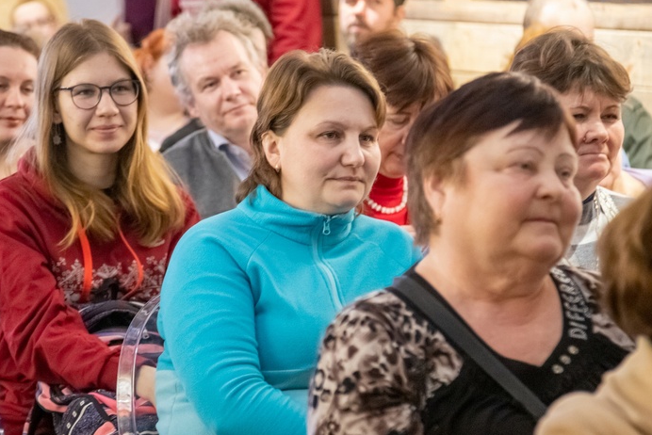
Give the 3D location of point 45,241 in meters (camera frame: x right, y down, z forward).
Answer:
(-0.65, 0.06, 4.97)

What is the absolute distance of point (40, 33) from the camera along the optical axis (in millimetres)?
11281

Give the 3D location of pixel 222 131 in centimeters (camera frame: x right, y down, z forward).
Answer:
(-32, -27, 675)

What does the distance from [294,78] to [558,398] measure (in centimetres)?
133

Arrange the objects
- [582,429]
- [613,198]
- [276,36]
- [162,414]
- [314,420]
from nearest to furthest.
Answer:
[582,429]
[314,420]
[162,414]
[613,198]
[276,36]

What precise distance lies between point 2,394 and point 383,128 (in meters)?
1.12

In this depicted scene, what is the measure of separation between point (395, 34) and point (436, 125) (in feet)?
7.29

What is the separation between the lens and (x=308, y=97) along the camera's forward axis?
4118mm

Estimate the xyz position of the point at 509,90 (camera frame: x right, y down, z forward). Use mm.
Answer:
(258, -179, 3034)

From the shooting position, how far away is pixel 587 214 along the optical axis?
4558mm

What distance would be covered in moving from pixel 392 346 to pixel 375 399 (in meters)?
0.08

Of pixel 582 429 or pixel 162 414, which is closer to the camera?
pixel 582 429

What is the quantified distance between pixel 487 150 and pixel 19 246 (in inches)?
82.8

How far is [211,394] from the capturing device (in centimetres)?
366

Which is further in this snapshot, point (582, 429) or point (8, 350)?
point (8, 350)

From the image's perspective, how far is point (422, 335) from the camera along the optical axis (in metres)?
2.94

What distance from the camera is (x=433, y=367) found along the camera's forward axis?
293 centimetres

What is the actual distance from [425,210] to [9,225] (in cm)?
198

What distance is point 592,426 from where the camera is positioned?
7.82 feet

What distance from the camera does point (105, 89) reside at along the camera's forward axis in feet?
17.2

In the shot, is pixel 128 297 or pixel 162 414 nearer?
pixel 162 414

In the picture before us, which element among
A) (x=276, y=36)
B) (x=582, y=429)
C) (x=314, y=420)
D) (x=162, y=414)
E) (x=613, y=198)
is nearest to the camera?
(x=582, y=429)

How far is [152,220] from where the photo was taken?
5209mm
